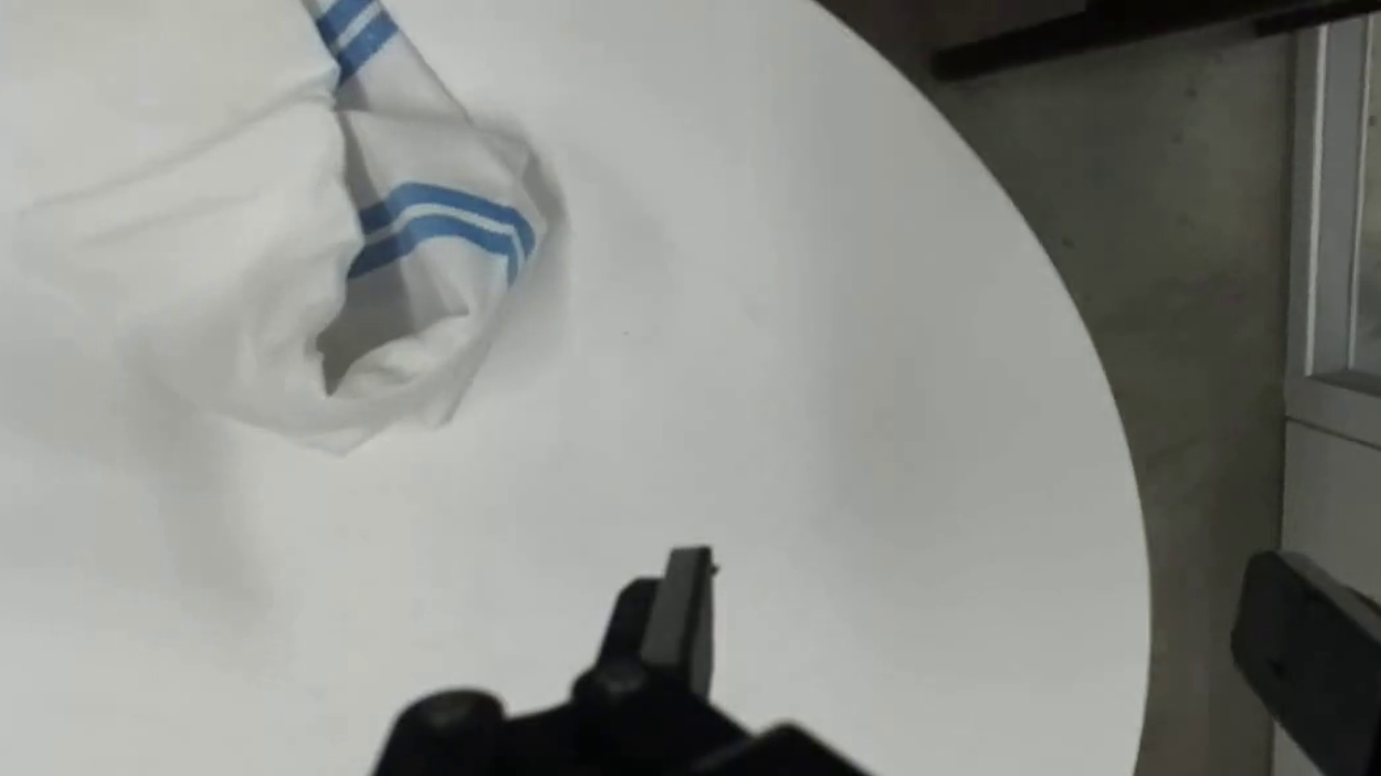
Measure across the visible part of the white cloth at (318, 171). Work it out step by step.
True size ≈ 18.8 cm
Edges: (133, 363), (423, 63)
Apparent size = sqrt((423 - 133)^2 + (363 - 63)^2) = 417 px
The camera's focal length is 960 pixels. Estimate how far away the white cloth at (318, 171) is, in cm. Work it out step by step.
Depth = focal length * true size / apparent size = 960 * 18.8 / 417 = 43.3 cm
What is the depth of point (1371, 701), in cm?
12.8
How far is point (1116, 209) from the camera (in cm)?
129.1
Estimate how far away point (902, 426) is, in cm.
49.8
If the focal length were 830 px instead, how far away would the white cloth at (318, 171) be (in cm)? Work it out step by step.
Depth = focal length * true size / apparent size = 830 * 18.8 / 417 = 37.4 cm
